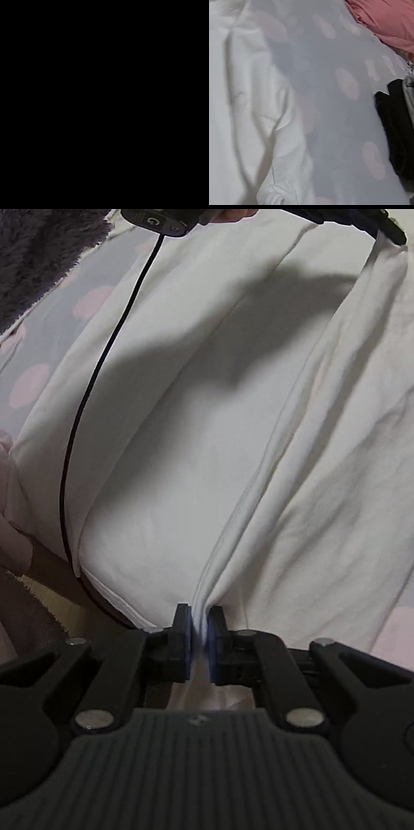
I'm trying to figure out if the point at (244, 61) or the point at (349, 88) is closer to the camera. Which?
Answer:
It looks like the point at (244, 61) is nearer.
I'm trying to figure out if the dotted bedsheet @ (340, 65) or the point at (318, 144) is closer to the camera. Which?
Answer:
It looks like the point at (318, 144) is nearer.
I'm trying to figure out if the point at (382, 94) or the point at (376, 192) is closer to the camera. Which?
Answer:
It looks like the point at (376, 192) is nearer.
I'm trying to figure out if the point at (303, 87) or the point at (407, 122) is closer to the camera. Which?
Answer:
It looks like the point at (303, 87) is nearer.
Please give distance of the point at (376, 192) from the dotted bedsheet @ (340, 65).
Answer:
The distance is about 23.4 centimetres.
